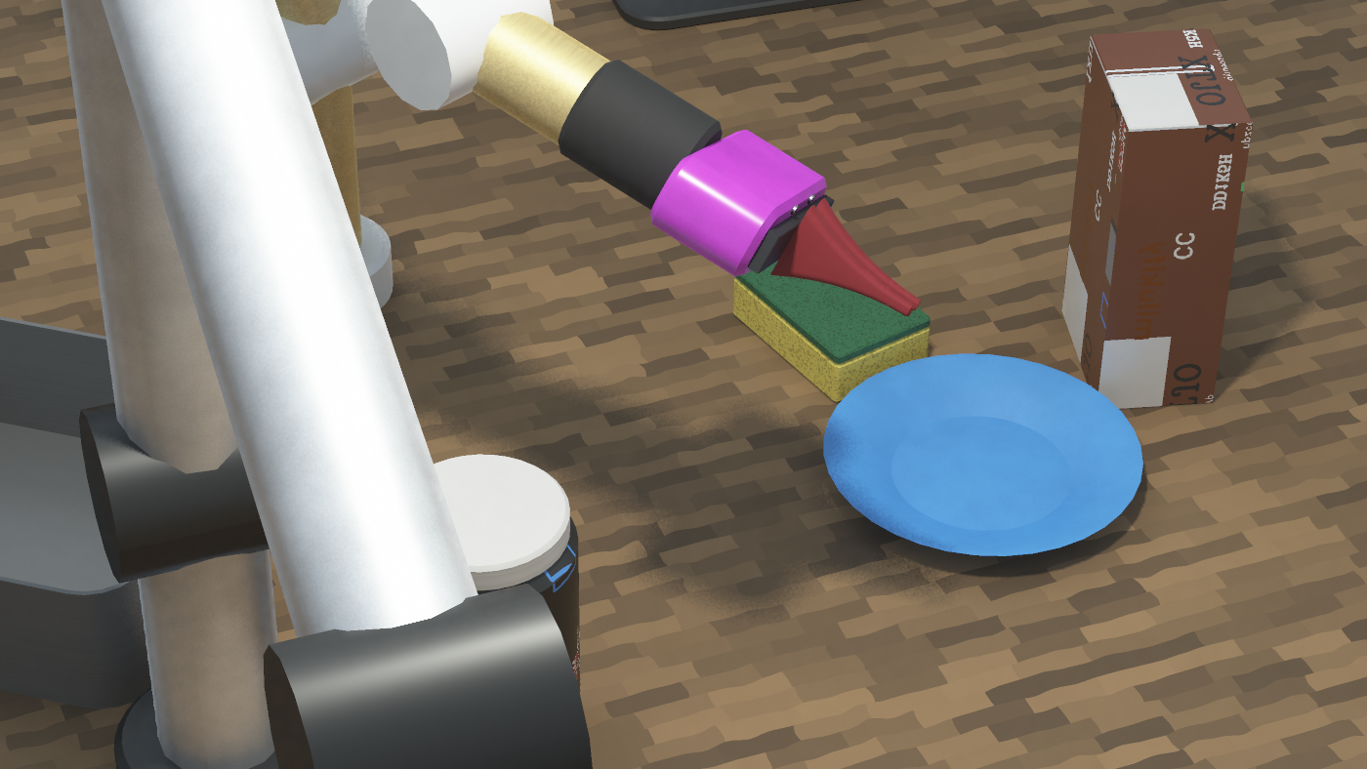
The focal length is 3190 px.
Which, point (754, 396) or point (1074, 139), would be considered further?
point (1074, 139)

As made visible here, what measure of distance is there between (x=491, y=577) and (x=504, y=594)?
0.440 meters

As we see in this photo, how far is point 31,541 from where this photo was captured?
1644 millimetres

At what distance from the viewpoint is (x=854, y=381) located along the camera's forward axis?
68.59 inches

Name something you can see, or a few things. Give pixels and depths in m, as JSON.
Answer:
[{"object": "box", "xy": [1155, 216], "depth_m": 1.664}]

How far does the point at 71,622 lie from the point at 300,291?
0.529m

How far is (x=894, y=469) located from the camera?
169.5cm

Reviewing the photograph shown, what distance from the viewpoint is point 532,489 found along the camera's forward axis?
1468mm

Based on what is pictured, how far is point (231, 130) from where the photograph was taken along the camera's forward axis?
1.068 meters

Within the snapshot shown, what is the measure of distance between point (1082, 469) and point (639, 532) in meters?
0.239

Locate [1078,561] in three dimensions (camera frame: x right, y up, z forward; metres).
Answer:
(0.204, -0.091, 1.644)

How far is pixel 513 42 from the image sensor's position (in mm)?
1457

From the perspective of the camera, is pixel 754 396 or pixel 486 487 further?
pixel 754 396

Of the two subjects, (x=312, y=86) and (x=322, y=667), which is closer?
(x=322, y=667)

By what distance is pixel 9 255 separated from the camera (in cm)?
184.6

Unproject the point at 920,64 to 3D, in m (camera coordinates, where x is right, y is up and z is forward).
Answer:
(0.150, 0.202, 2.017)

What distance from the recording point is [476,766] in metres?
0.953

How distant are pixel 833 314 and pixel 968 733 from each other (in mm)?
300
